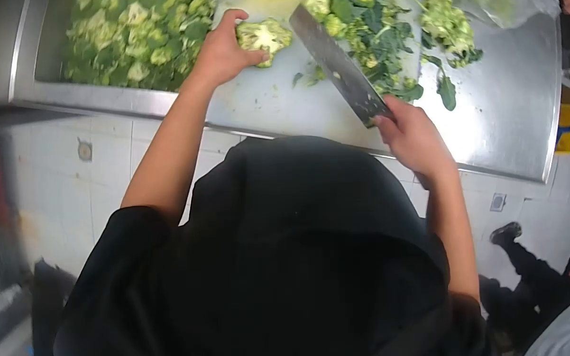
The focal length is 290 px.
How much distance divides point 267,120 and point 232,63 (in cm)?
13.8

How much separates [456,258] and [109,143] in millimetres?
1590

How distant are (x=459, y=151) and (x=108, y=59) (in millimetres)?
863

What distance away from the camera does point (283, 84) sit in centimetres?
49.4

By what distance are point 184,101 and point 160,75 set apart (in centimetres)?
32.1

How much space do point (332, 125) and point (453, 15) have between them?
0.335m

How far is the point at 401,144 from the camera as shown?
0.344 meters

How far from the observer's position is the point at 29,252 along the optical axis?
161.6 cm

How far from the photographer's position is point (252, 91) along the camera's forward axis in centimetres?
50.0

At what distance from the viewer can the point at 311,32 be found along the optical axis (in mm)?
367

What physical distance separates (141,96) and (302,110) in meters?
0.325

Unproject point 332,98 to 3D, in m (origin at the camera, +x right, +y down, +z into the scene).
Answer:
(0.084, -0.140, 0.500)

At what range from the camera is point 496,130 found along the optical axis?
527mm

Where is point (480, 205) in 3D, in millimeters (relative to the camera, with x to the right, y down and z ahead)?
(1157, 190, 1444)

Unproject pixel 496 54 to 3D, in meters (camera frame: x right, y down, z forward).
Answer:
(0.478, -0.264, 0.481)

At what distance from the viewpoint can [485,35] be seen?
46.9 cm

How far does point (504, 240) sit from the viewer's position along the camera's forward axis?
1371 millimetres

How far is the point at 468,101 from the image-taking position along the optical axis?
514mm
